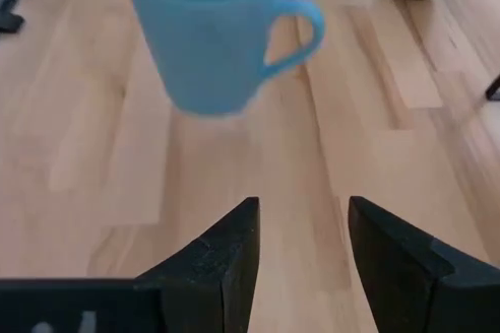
Operator: To grab the pale teal mug seen at 208,16 from the side while staying clear of the handle seen at 303,7, approach from its right or left side, camera's view?
Robot: Left.
Operator: To correct an aim that landed on the pale teal mug seen at 208,16 when the handle seen at 303,7 was the target, which way in the image should it move, left or right?
Robot: Right.
